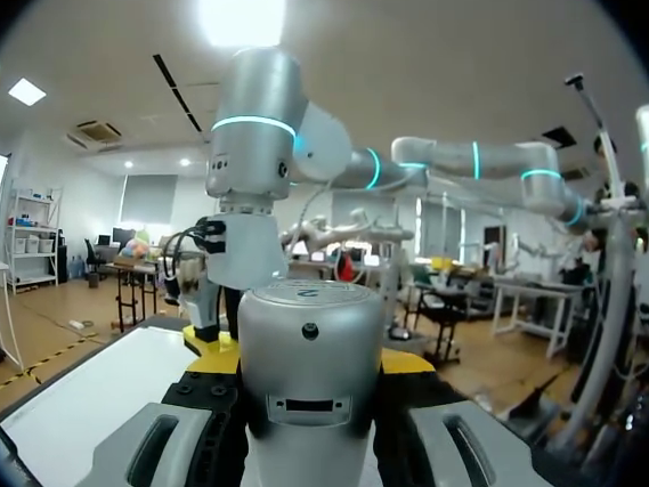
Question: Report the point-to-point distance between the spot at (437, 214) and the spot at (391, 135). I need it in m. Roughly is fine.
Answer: 2.6 m

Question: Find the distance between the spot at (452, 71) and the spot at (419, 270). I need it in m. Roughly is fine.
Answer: 2.0 m

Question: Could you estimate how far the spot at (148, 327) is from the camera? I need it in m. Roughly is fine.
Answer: 0.5 m

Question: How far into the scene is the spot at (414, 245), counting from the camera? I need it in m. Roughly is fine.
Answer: 5.1 m

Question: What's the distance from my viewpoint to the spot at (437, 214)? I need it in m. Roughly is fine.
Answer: 4.9 m

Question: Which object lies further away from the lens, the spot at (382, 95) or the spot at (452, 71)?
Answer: the spot at (382, 95)

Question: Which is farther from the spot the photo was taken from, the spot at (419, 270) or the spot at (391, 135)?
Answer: the spot at (391, 135)

